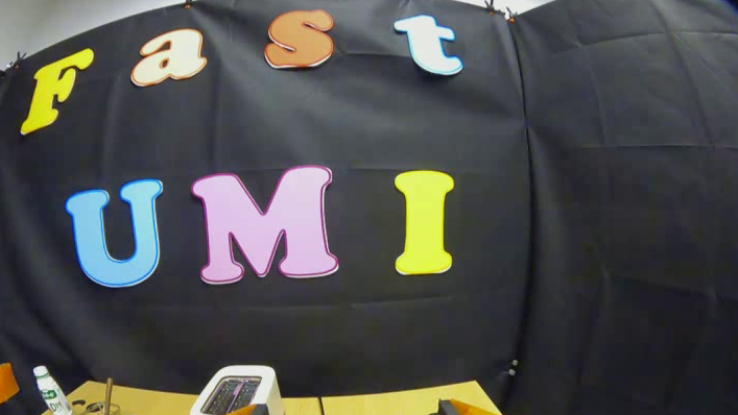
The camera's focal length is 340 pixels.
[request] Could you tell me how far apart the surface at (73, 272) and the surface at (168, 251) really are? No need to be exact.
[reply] 326 mm
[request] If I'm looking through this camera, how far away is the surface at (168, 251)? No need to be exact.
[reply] 784 mm
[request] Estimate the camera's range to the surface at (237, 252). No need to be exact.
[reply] 837 mm
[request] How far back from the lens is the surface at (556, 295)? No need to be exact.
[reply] 889 mm
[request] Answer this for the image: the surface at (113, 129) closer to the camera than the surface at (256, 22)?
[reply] yes
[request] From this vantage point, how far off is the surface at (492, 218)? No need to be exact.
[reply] 961 mm
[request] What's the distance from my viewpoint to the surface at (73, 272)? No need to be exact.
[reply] 656 mm
